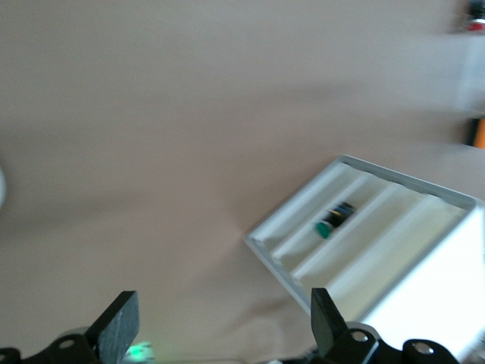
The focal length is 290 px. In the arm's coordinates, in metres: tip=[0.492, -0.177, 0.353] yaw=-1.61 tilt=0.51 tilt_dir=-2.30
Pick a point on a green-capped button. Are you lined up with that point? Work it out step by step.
Green-capped button: at (333, 219)
Where the gripper would land: (147, 144)
Error right in the image ~ 0.303 m
Error up in the image ~ -0.158 m
Image right, in the arm's axes = (cos(yaw), sin(yaw)) = (cos(-1.61), sin(-1.61)) = (-0.039, -0.999)
Image up, in the arm's axes = (-sin(yaw), cos(yaw)) = (0.999, -0.039)
Move = error right * image right + error up * image up = 0.303 * (-0.039, -0.999) + (-0.158) * (0.999, -0.039) = (-0.170, -0.297) m
New position = tip + move = (0.492, -0.177) + (-0.170, -0.297) = (0.322, -0.474) m
Length of the move = sqrt((-0.170)**2 + (-0.297)**2) = 0.342 m
Lined up (within 0.02 m)? 0.342 >= 0.02, so no
